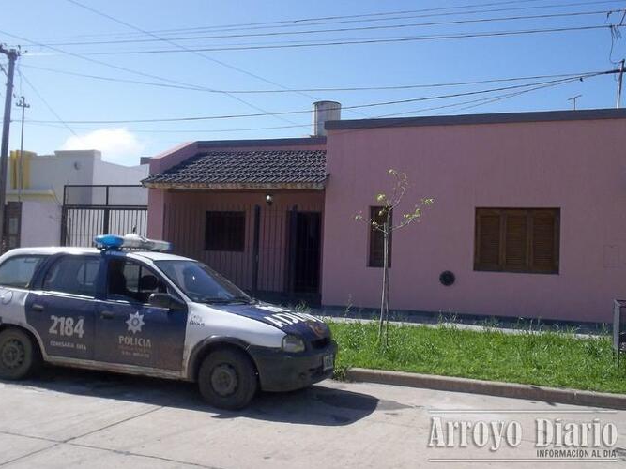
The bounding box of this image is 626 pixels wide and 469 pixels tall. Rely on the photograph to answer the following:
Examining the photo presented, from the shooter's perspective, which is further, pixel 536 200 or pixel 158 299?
pixel 536 200

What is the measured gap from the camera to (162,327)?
7429mm

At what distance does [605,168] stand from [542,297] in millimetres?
2933

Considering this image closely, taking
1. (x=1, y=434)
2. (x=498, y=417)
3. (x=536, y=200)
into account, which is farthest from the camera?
(x=536, y=200)

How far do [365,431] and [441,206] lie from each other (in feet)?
28.5

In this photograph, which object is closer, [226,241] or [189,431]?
[189,431]

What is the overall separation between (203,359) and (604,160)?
32.4ft

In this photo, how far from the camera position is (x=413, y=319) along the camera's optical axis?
1381 centimetres

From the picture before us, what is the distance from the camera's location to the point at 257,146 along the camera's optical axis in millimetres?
17968

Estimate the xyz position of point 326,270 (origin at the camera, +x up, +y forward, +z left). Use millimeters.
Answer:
(-840, 15438, -305)

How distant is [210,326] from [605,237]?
948 centimetres

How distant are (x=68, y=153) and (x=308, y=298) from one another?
42.5ft

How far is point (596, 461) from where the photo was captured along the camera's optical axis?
5.84 m

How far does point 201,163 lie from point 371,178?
486 cm

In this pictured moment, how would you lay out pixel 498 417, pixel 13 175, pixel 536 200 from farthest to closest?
pixel 13 175
pixel 536 200
pixel 498 417

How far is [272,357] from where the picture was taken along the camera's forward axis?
699 centimetres

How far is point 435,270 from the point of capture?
14533 millimetres

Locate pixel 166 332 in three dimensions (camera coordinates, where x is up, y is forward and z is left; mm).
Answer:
(-1093, 7397, 1631)

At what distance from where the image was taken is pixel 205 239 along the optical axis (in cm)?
1864

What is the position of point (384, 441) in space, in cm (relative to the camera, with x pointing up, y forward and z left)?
(-195, 625, -67)

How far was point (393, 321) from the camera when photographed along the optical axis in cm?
1349

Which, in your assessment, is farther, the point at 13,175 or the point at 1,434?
the point at 13,175

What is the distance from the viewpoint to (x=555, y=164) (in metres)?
13.8
